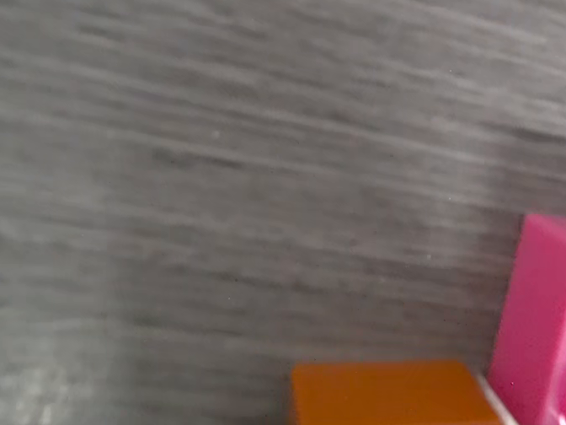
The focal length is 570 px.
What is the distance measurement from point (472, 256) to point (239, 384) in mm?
44

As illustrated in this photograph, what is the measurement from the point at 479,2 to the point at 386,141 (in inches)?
1.00

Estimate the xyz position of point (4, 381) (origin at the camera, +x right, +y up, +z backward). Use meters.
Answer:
(-0.041, -0.023, -0.094)

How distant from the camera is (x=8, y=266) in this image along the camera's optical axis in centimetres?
8.9

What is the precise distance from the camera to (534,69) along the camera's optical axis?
88mm

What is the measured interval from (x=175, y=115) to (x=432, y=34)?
4.1 cm

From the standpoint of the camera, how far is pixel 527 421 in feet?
0.289

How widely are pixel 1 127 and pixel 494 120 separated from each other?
0.074 m

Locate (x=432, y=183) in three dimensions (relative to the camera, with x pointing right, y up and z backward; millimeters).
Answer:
(26, 5, -92)

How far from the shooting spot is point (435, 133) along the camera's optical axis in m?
0.090

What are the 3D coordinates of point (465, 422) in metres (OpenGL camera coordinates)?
(0.027, -0.029, -0.082)

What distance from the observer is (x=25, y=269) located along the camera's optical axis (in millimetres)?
90

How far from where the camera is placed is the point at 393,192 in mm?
91

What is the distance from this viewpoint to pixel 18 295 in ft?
0.297

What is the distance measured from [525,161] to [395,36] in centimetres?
3.0

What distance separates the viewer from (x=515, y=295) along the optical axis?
95 millimetres

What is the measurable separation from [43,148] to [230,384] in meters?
0.045

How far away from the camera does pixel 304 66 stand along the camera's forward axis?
0.085 m
